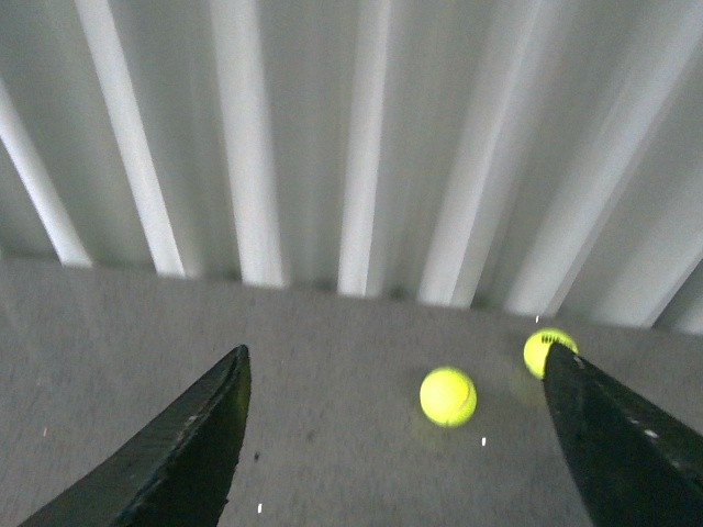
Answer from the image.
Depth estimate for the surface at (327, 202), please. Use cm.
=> That's 60 centimetres.
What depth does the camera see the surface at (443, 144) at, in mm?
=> Roughly 537 millimetres.
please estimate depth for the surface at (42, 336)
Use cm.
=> Somewhere near 59 centimetres.
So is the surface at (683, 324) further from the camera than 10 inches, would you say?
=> Yes.
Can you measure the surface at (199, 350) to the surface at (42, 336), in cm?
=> About 22 centimetres.
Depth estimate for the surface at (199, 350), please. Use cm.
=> It's 60 centimetres away.
